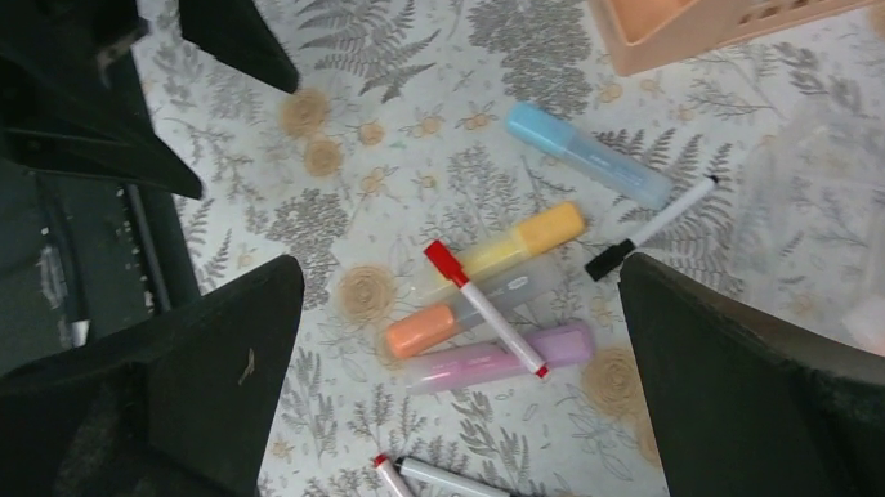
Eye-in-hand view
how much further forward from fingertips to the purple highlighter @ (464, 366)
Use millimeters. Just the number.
58
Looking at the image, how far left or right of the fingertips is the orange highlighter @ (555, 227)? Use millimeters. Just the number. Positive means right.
59
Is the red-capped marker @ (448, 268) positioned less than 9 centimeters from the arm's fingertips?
no
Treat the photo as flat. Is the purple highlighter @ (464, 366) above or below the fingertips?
below
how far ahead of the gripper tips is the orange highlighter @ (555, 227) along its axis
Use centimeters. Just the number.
13.1
